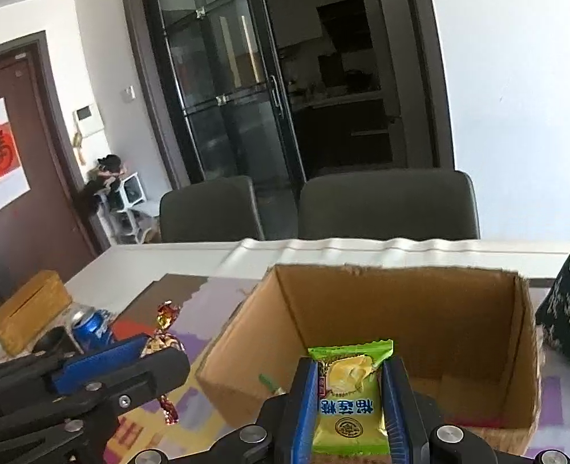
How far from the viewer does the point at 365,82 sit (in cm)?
319.9

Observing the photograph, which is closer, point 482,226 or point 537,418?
point 537,418

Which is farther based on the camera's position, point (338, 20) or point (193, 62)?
point (338, 20)

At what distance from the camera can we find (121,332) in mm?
616

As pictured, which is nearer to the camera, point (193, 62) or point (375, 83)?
point (193, 62)

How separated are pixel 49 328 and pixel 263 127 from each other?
131.1 cm

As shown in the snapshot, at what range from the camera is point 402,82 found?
1.353 meters

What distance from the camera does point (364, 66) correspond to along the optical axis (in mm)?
3146

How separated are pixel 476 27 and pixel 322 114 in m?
2.509

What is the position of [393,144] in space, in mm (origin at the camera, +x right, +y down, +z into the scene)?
(497, -423, 1573)

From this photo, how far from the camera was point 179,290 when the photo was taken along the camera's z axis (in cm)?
69.7

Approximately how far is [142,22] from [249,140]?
3.305 ft

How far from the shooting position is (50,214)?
1994 mm

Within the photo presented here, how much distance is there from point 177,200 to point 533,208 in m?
1.277

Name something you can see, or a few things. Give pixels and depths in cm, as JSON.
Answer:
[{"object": "green snack packet", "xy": [349, 402], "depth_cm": 9.7}]

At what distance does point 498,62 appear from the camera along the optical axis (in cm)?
94.6

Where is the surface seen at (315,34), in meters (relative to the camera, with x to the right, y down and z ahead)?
(0.222, -2.009, 3.160)

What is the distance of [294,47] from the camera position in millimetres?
3368
